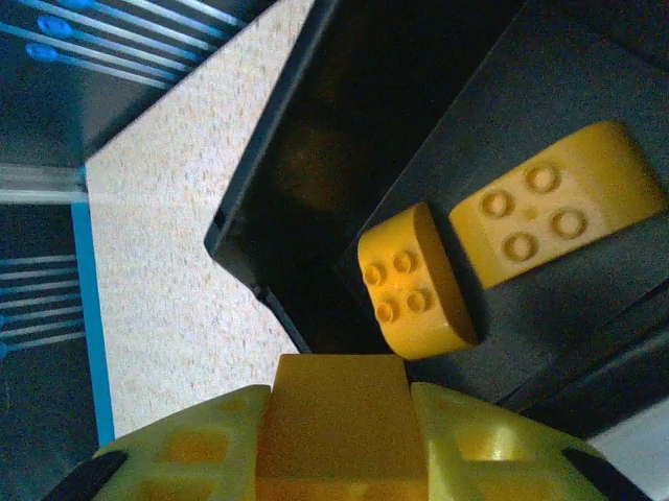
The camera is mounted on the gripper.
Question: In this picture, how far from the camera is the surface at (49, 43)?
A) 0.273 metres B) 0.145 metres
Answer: A

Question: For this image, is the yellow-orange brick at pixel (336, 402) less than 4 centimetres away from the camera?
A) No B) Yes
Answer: A

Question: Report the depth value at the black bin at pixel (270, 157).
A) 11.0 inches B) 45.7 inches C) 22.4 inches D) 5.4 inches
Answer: D

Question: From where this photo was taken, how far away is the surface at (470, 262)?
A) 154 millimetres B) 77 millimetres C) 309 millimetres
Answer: A

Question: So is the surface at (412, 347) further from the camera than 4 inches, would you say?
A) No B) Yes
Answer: B

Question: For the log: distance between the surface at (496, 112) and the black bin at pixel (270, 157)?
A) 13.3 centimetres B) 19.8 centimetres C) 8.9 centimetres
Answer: C

